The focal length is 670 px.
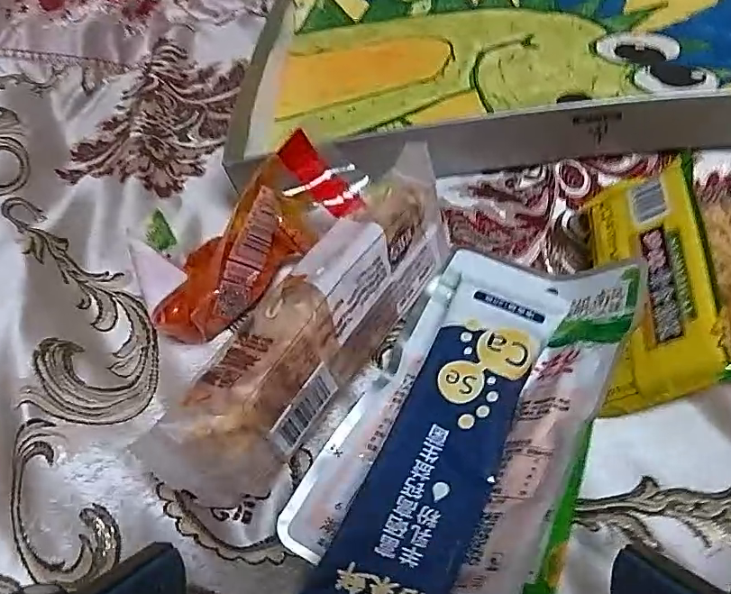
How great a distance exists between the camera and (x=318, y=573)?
19.1 cm

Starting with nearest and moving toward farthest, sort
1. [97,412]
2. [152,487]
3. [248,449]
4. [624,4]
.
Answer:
[248,449] → [152,487] → [97,412] → [624,4]

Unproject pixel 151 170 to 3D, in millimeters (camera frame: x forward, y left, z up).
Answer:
(375, 125, 76)

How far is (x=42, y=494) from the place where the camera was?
0.731 ft

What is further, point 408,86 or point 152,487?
point 408,86

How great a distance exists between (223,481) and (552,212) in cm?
19.6

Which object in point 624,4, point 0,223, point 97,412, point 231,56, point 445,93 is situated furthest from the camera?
point 231,56

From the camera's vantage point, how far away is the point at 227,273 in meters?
0.274

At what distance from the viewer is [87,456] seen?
23.2 centimetres

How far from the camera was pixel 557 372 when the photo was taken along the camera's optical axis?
9.34 inches

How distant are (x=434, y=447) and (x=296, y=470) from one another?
54 millimetres

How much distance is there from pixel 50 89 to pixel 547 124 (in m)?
0.397

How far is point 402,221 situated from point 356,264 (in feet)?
0.094

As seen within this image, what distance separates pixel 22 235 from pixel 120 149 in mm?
102

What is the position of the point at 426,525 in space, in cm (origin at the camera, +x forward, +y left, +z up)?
(19.8, -1.9, -7.1)

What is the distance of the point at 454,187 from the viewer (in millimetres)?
323

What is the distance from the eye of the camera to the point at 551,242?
29.5cm

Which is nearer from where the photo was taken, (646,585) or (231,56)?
(646,585)

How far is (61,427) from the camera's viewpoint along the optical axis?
24.1cm

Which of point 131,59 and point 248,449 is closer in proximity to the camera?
point 248,449

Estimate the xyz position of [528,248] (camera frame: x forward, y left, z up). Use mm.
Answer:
(294, -73, 23)

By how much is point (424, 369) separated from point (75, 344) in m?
0.154

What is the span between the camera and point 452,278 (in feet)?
0.920
